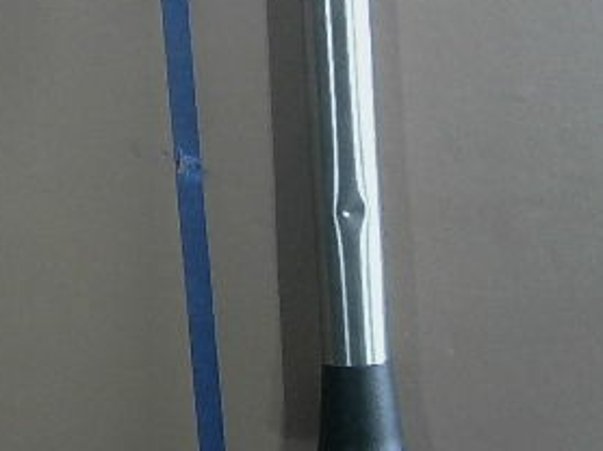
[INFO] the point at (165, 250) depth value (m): 0.374
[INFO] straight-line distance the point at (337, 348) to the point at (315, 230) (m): 0.045
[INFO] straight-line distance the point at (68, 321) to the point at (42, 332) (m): 0.011
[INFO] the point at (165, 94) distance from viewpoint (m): 0.372
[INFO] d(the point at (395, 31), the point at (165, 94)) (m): 0.089
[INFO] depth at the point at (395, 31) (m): 0.379
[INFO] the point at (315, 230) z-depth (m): 0.378
